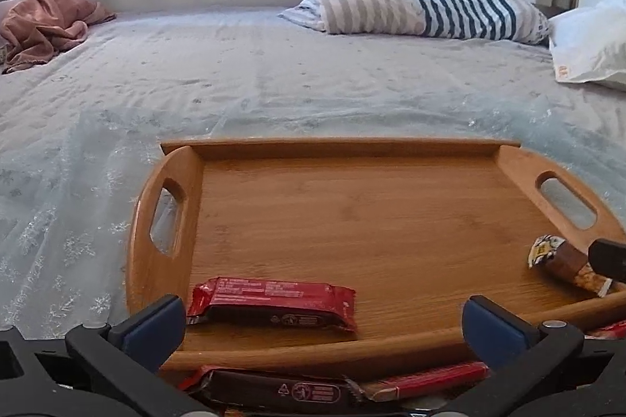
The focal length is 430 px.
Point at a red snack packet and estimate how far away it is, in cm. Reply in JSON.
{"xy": [220, 300], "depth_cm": 22.3}
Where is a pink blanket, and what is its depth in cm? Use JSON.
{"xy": [25, 28], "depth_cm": 80.7}
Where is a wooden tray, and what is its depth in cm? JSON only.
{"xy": [420, 225], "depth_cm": 32.4}
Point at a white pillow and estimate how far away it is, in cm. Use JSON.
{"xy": [602, 43], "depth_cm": 89.3}
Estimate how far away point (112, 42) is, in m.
0.935
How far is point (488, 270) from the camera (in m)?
0.282
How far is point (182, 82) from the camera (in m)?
0.630
